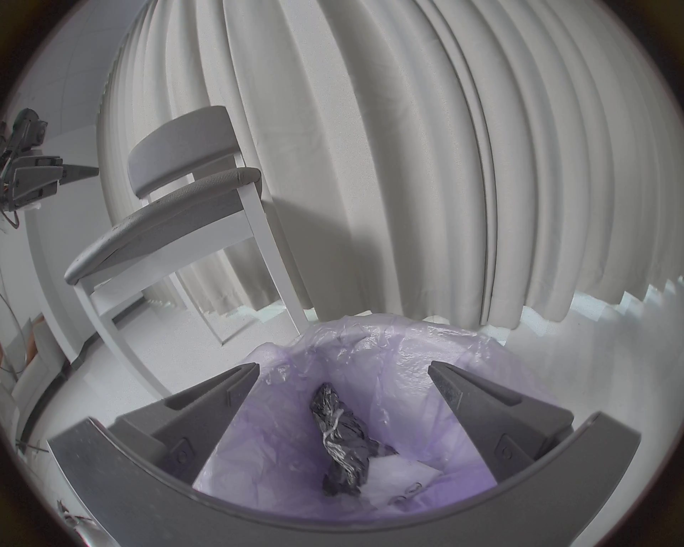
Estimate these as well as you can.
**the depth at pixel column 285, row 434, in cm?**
14.9 centimetres

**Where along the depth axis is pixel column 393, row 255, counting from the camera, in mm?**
347 millimetres

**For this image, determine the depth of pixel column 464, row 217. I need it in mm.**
261 millimetres

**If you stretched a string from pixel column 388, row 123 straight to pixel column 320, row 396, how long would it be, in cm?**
43.1 centimetres

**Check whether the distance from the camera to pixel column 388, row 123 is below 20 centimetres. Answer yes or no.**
no

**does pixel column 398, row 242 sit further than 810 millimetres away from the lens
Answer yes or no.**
no

